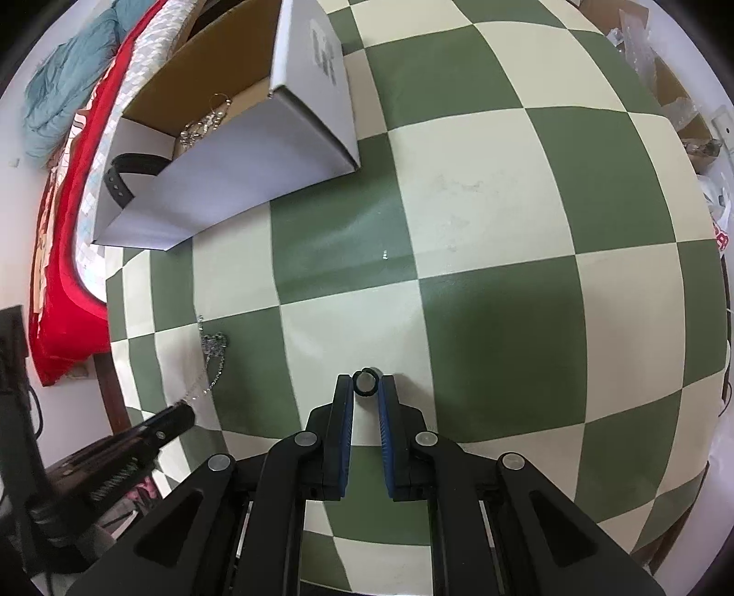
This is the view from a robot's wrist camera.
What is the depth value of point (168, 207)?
12.1cm.
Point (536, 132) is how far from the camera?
9.9cm.
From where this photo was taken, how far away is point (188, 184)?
10.8cm.
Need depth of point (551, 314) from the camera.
10.5cm.
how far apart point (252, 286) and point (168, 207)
7.0cm.
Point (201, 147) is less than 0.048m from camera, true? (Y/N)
N.
